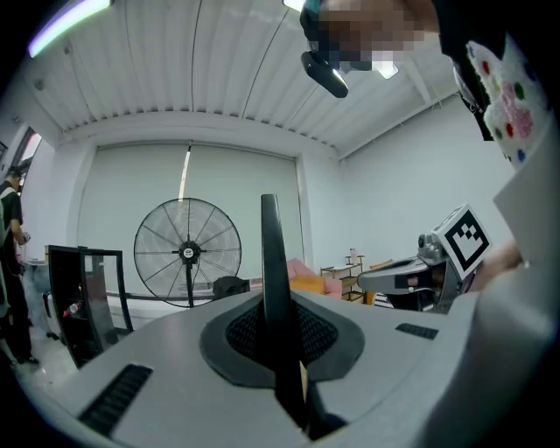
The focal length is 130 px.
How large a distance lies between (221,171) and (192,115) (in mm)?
965

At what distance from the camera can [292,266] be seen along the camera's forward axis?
169.4 cm

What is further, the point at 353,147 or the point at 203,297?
the point at 353,147

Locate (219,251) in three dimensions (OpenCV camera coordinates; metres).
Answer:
(-0.452, 0.208, 0.954)

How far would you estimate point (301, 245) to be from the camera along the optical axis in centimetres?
203.6

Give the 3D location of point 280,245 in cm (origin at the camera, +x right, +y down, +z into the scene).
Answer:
(0.2, 1.7, 10.6)

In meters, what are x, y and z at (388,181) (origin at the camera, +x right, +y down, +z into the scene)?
(1.769, -0.693, 1.712)

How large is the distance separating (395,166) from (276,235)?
2.537 m

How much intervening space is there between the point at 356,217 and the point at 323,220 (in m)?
0.767

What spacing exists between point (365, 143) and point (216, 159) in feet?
8.175

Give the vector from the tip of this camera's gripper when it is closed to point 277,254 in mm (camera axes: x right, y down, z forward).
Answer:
(-8, -30, -8)

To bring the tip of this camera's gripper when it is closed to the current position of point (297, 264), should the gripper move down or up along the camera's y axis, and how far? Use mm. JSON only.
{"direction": "down", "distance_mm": 496}

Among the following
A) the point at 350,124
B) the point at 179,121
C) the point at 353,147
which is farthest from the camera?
the point at 353,147

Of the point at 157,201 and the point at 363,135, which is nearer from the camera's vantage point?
the point at 157,201

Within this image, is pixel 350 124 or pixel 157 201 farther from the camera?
pixel 350 124

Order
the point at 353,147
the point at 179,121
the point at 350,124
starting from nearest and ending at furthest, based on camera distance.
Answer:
1. the point at 179,121
2. the point at 350,124
3. the point at 353,147

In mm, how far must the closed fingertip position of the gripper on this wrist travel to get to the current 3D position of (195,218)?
991

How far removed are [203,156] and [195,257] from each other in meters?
1.530

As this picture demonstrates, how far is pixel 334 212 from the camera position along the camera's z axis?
2.174 meters

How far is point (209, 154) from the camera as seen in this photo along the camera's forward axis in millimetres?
1674

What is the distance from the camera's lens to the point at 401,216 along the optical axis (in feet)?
5.084

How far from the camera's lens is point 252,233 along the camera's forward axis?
176.9 centimetres

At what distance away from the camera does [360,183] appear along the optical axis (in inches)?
85.41

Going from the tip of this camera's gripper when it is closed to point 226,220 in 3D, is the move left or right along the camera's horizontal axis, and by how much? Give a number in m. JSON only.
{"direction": "left", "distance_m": 0.412}

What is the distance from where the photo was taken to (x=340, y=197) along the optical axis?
2.317 meters

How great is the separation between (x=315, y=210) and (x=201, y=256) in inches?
65.36

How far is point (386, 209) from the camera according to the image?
176.0 centimetres
